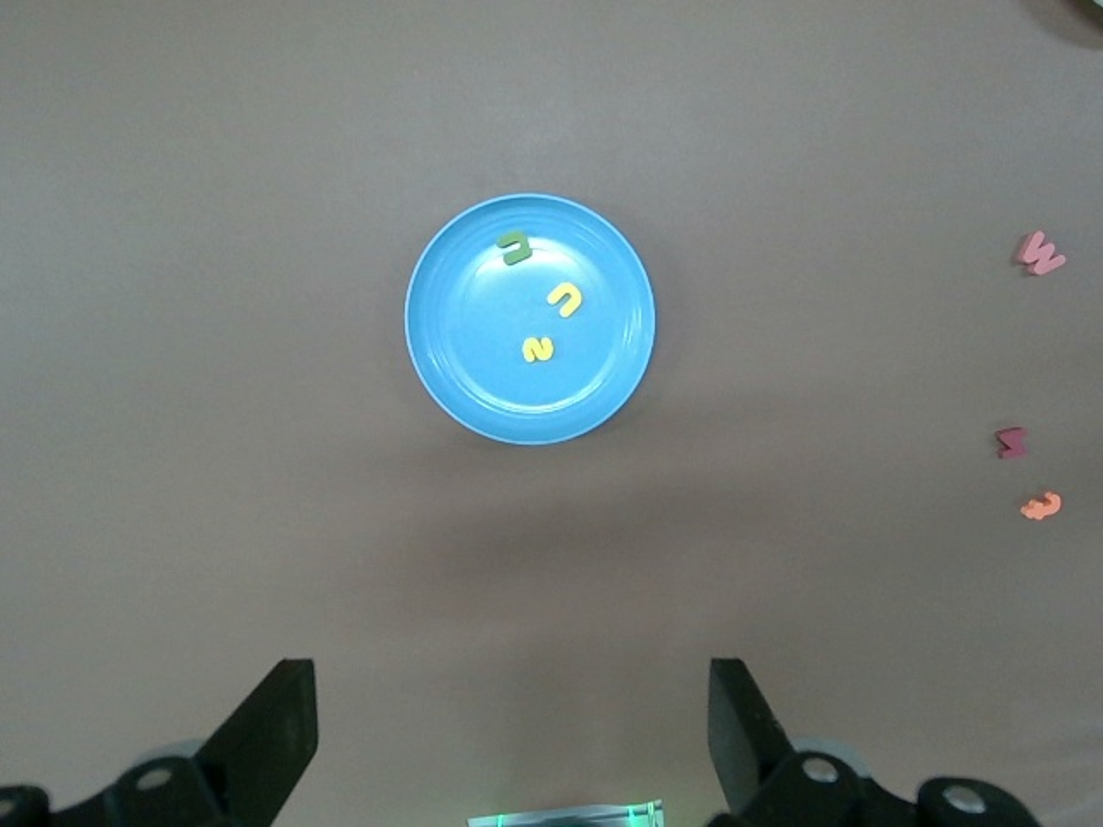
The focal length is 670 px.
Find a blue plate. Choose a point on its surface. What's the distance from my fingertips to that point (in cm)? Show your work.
Where the fingertips would meet: pixel (514, 673), depth ≈ 16.4 cm
Blue plate: pixel (529, 369), depth ≈ 55.2 cm
Ahead = object depth − fingertip depth = 55.2 − 16.4 = 38.8 cm
Right of the fingertips ≈ -1.2 cm
Down from the fingertips ≈ -10.5 cm
Distance = √(ahead² + right² + down²) = √(38.8² + (-1.2)² + (-10.5)²) = 40.2 cm
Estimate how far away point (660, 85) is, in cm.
51.1
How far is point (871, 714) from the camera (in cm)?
63.6
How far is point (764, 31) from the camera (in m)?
0.503
